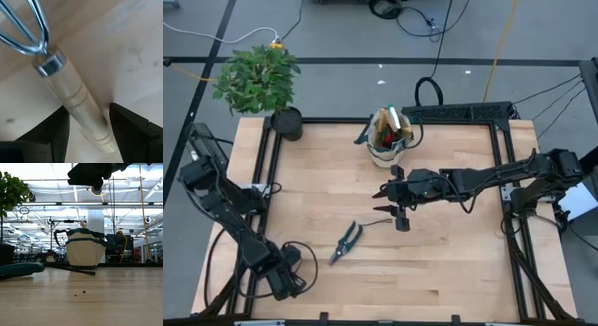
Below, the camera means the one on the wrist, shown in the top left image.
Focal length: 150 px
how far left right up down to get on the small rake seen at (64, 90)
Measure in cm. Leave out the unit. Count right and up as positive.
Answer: [-1.5, 2.5]
